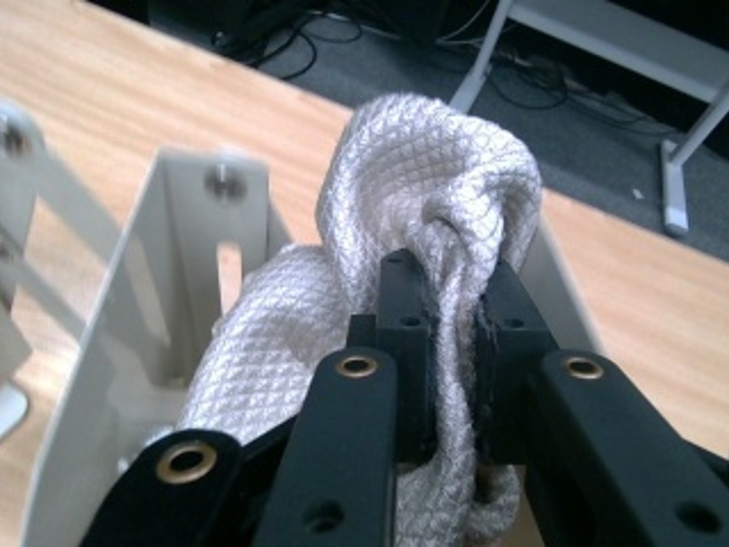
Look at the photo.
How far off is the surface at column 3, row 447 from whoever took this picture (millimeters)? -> Roughly 213 millimeters.
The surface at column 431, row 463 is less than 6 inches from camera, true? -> Yes
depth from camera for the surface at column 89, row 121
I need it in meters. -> I'd say 0.34 meters.
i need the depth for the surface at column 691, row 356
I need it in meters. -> The surface at column 691, row 356 sits about 0.31 meters away.
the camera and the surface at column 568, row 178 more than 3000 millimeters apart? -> No
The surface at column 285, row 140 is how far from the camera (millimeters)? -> 361 millimeters from the camera.
